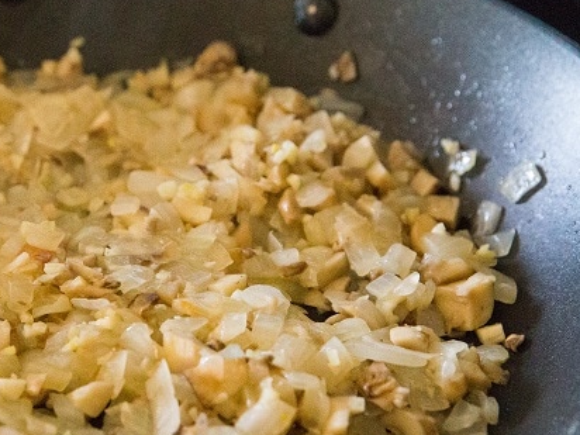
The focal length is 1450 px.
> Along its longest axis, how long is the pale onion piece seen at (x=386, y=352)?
around 2.0cm
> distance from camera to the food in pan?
around 36.7cm
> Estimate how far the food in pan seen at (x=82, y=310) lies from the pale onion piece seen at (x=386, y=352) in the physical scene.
around 7.6cm
